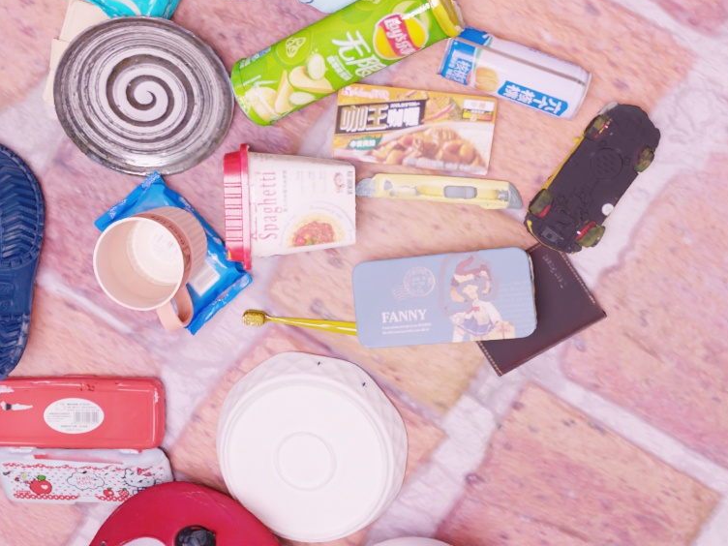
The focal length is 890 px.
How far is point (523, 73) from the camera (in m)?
0.81
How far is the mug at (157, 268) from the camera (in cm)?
83.3
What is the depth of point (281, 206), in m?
0.80
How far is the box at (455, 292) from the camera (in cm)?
85.9
